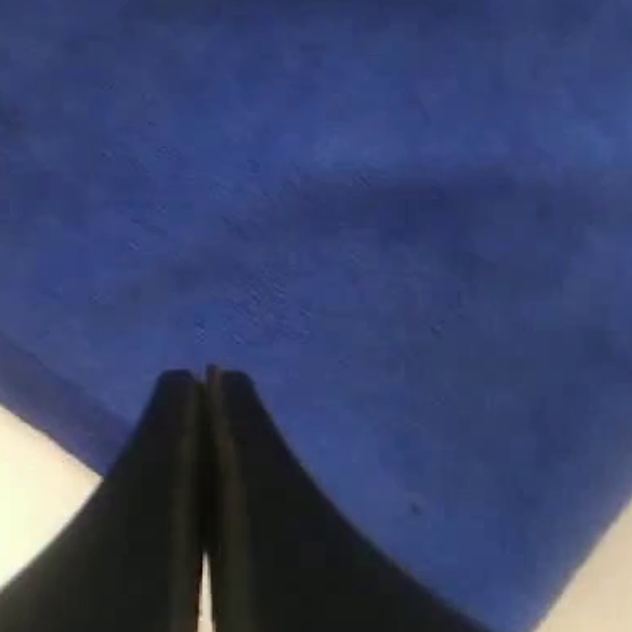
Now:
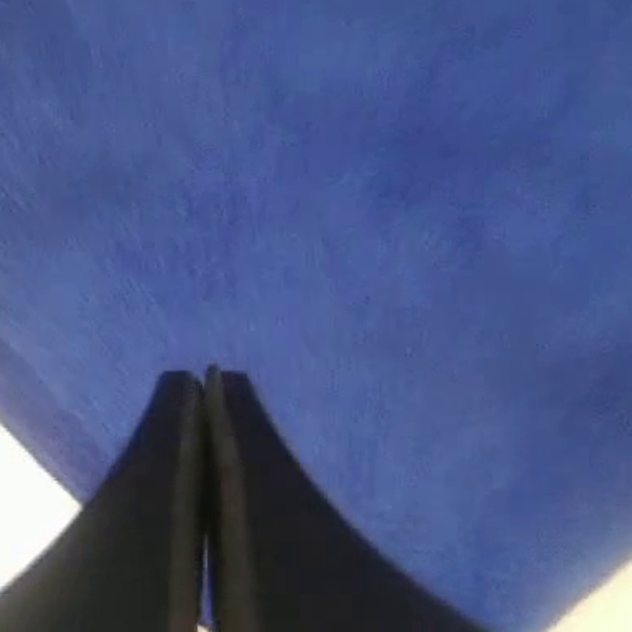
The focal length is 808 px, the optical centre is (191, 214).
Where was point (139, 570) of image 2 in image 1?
on the gripper
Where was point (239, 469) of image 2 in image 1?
on the gripper
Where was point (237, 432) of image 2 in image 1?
on the gripper
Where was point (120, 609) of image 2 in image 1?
on the gripper
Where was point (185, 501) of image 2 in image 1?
on the gripper
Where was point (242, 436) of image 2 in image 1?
on the gripper
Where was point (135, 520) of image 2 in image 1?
on the gripper
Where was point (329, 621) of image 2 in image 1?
on the gripper
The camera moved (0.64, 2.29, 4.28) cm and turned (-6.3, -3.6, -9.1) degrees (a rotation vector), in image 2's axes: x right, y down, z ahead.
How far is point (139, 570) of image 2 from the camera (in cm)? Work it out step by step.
Match in image 1: it moves with the camera, so can't triangulate
Estimated depth ≈ 7.0 cm
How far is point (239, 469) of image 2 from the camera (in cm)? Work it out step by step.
Match in image 1: it moves with the camera, so can't triangulate
Estimated depth ≈ 8.7 cm
